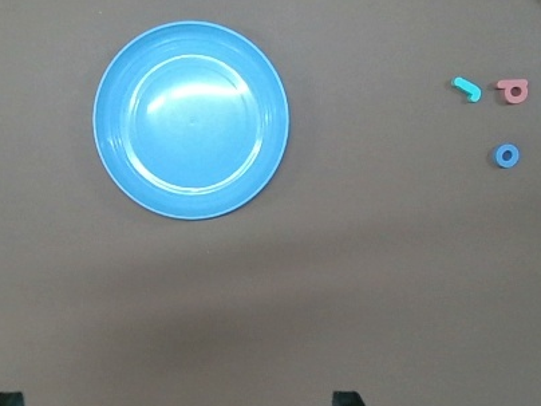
At what distance from the camera does the spot at (93, 63) appear? Roughly is fine.
Answer: 523 millimeters.
Is it the spot at (335, 381) or the spot at (2, 42) that's farther from the camera?
Answer: The spot at (335, 381).
What's the z-distance of the spot at (272, 141) from the camera? Roughly is fine.
Answer: 539 millimeters.
how far away is the spot at (257, 186) from the camera in this shot
Roughly is fine.
Answer: 538 millimeters.
depth of the spot at (489, 207)
Roughly is fine.
Answer: 591 millimeters.
